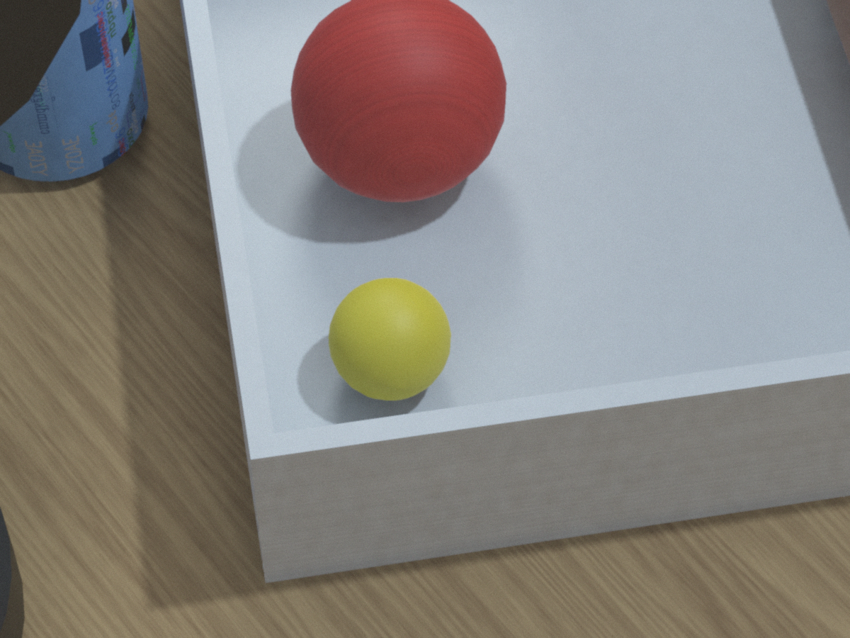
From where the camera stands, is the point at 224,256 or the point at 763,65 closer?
the point at 224,256

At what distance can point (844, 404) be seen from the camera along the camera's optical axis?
0.682 m

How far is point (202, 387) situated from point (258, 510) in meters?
0.089

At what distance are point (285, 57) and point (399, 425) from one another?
0.720 ft

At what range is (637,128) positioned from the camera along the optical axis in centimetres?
81.2

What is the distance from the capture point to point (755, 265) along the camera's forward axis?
778 millimetres

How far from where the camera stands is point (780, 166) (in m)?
0.803

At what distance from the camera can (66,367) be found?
758 millimetres

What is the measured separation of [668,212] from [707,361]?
6.3 centimetres

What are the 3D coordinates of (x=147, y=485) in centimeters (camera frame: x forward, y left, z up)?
(73.2, 8.9, -5.4)

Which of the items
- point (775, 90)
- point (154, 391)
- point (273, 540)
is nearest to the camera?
point (273, 540)

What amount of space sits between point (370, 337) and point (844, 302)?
0.551ft

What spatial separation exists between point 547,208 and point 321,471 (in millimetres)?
170

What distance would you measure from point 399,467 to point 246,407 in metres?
0.048

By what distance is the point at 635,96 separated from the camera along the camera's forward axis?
0.821m

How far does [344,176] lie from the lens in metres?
0.760

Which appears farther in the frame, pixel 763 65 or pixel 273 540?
pixel 763 65

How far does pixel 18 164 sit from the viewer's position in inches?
31.07

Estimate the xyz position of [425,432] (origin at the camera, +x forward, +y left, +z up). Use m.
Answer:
(0.656, 0.000, -0.033)

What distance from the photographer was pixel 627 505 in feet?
2.332

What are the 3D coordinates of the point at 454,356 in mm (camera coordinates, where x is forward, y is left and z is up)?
(757, -10, -13)

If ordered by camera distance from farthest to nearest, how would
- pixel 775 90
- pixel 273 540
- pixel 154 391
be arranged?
pixel 775 90 → pixel 154 391 → pixel 273 540
